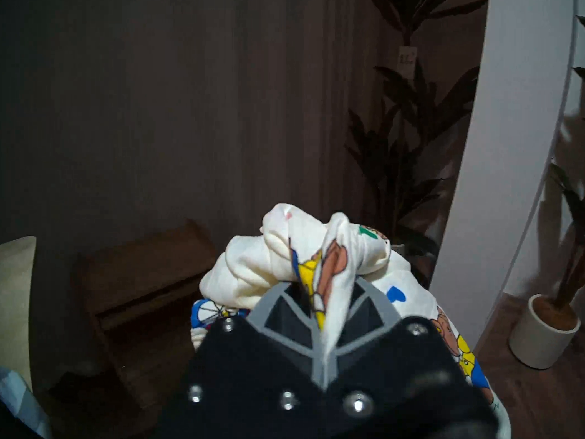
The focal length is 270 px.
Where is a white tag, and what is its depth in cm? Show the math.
Location: (407, 52)
Edge pixels: (404, 78), (408, 46)
Span in pixels = √((408 - 404)² + (78 - 46)²) = 32 px
Real span ≈ 12.3 cm
Distance from the camera = focal length × real span / span in pixels = 270 × 12.3 / 32 = 103.8 cm
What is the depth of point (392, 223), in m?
1.32
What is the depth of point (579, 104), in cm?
95.1
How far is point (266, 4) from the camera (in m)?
0.86
